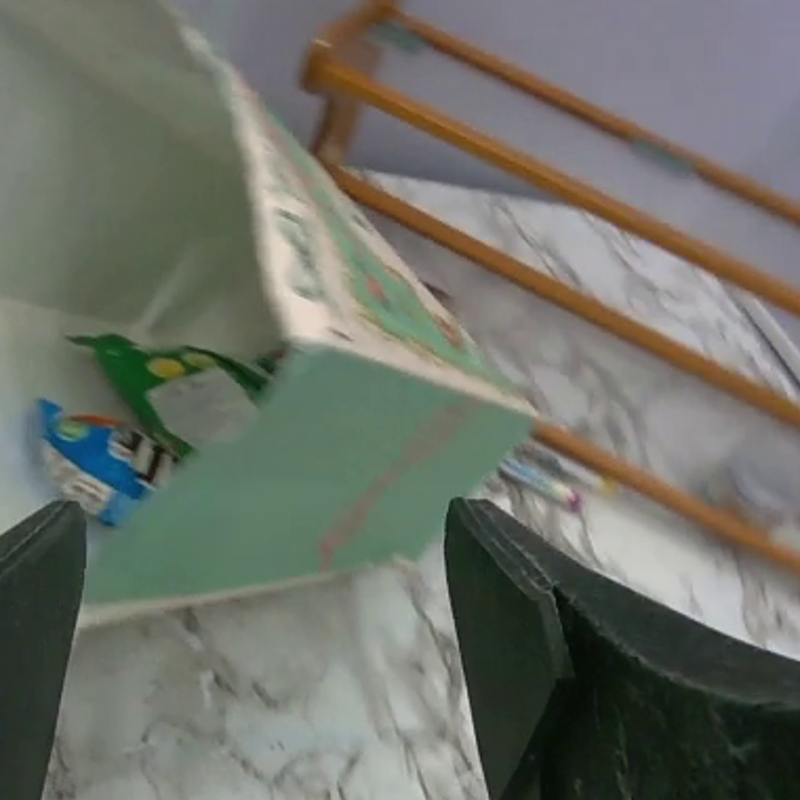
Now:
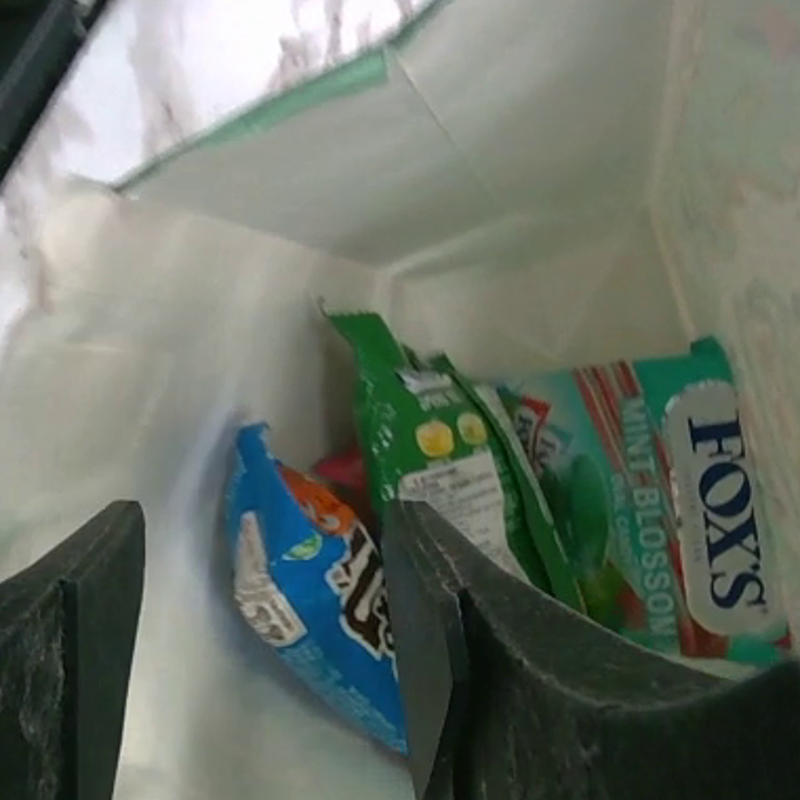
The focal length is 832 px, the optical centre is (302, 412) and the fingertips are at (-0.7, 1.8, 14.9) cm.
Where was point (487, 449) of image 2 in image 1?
[217, 367]
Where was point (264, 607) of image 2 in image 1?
[78, 485]
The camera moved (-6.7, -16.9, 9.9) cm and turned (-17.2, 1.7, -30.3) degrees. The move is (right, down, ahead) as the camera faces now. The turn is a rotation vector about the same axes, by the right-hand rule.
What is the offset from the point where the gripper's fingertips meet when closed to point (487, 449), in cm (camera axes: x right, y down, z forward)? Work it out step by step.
In image 1: (217, 367)
Lens distortion: small
Without the rotation = (217, 367) rotated by (17.2, -1.7, 30.3) degrees = (291, 68)
Disparity in y = 68 - 449 = -381 px
Pixels from centre = 68 - 412 = -344 px
Depth = (focal length * move down - pixels from centre * move ahead) / disparity = (832 * (-16.9) - (-344) * 9.9) / (-381) = (-14060.8 - (-3405.6)) / (-381) = -10655.2 / (-381) = 28.0 cm
Right of the camera = (x - centre x) * depth / focal length = (487 - 302) * 28.0 / 832 = 6.2 cm
Down from the camera = (y - centre y) * depth / focal length = (449 - 412) * 28.0 / 832 = 1.2 cm
From the fingertips = (right, down, depth) - fingertips = (6.2, 1.2, 28.0) - (-0.7, 1.8, 14.9) = (6.9, -0.6, 13.1) cm
Between the fingers? no
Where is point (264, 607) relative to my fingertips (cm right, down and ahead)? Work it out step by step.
In image 1: (78, 485)
Lens distortion: small
Without the rotation = (78, 485) rotated by (17.2, -1.7, 30.3) degrees = (103, 106)
Disparity in y = 106 - 607 = -501 px
Pixels from centre = 106 - 412 = -306 px
Depth = (focal length * move down - pixels from centre * move ahead) / disparity = (832 * (-16.9) - (-306) * 9.9) / (-501) = (-14060.8 - (-3029.4)) / (-501) = -11031.4 / (-501) = 22.0 cm
Right of the camera = (x - centre x) * depth / focal length = (264 - 302) * 22.0 / 832 = -1.0 cm
Down from the camera = (y - centre y) * depth / focal length = (607 - 412) * 22.0 / 832 = 5.2 cm
From the fingertips = (right, down, depth) - fingertips = (-1.0, 5.2, 22.0) - (-0.7, 1.8, 14.9) = (-0.3, 3.4, 7.1) cm
Between the fingers? no
